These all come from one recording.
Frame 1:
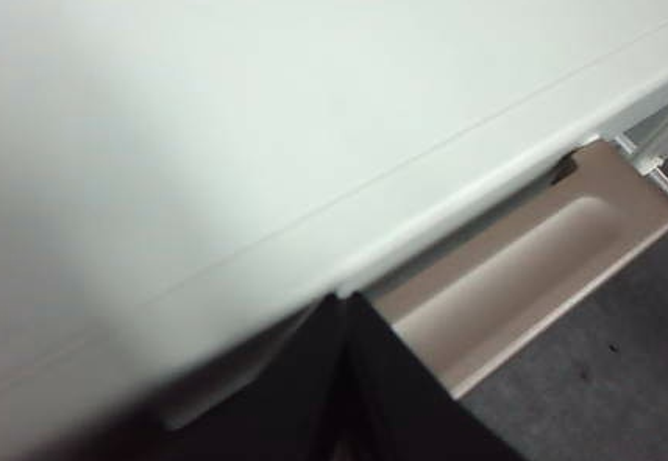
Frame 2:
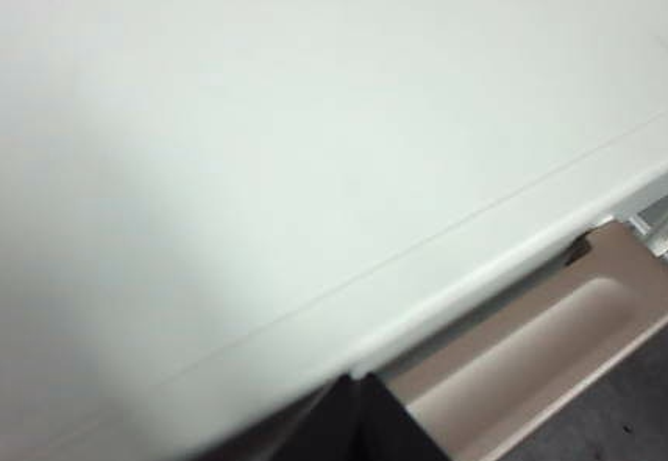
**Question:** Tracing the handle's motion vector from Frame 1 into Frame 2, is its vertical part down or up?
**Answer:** Down

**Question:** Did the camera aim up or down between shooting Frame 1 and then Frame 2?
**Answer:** Up

